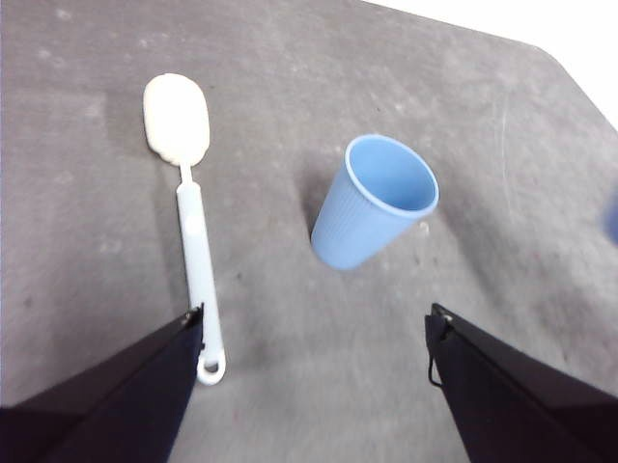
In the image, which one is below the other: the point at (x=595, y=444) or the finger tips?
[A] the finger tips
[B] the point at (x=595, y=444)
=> B
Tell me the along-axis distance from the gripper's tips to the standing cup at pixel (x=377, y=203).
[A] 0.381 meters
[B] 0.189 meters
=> B
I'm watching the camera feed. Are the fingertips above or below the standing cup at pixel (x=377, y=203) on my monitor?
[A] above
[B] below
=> B
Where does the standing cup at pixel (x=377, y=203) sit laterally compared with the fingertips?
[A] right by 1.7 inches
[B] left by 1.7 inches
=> A
